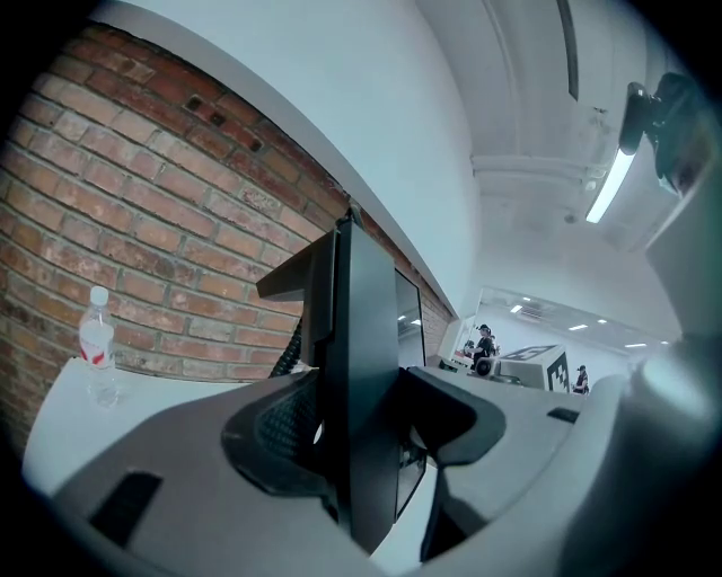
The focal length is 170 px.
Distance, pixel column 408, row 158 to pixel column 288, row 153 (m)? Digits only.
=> 0.441
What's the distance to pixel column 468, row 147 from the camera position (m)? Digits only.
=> 1.230
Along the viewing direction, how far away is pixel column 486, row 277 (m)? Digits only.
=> 2.502
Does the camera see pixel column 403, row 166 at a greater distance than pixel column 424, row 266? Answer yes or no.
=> No
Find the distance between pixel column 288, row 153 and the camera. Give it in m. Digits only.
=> 0.378
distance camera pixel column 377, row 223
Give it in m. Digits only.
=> 0.717
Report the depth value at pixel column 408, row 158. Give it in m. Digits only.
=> 0.554
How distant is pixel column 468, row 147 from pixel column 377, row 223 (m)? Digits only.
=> 1.564
